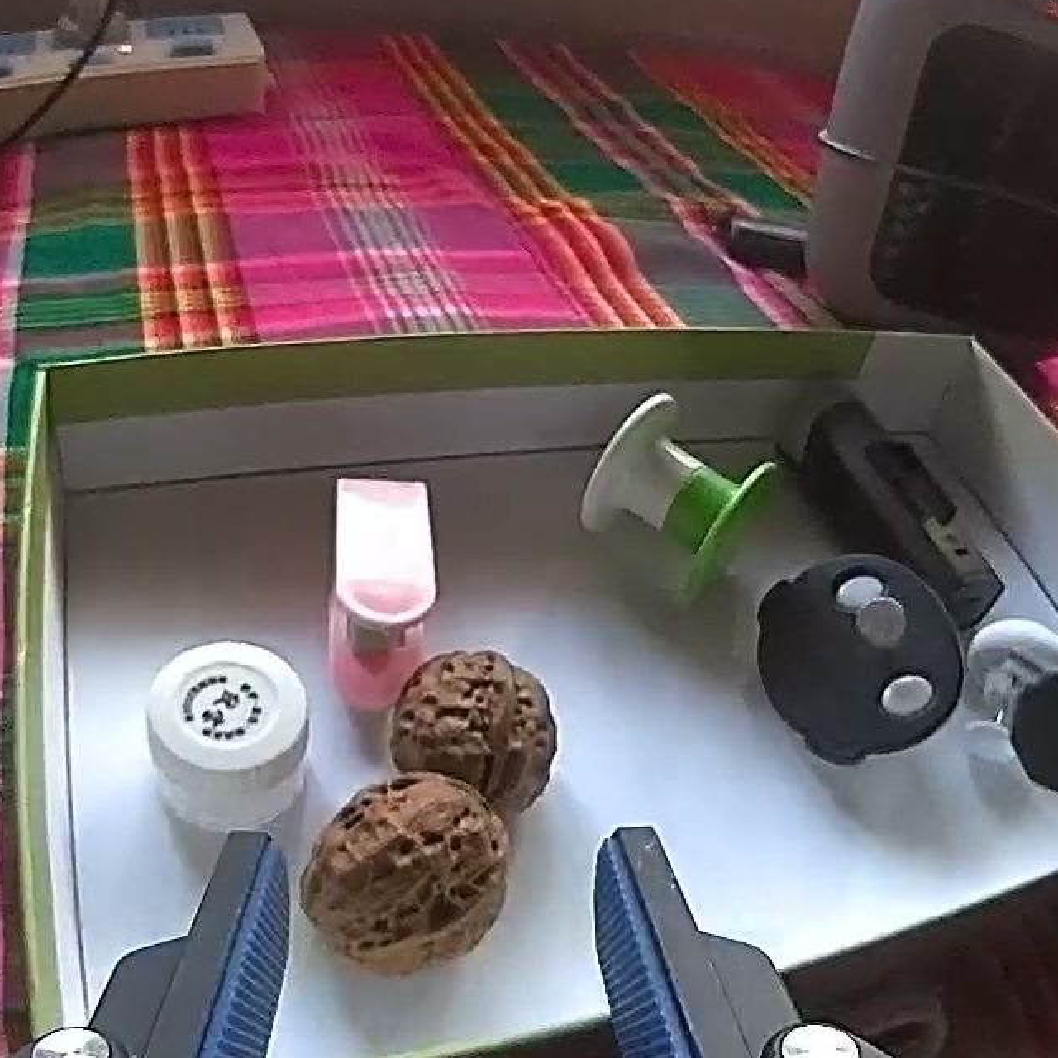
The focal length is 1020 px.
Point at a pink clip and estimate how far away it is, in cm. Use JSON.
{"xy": [389, 582], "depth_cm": 17.7}
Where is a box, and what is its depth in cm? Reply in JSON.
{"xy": [177, 478], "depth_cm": 22.0}
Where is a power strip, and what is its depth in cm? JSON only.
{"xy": [187, 66], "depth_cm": 35.3}
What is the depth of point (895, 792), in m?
0.19
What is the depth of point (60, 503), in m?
0.20
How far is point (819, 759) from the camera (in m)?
0.19
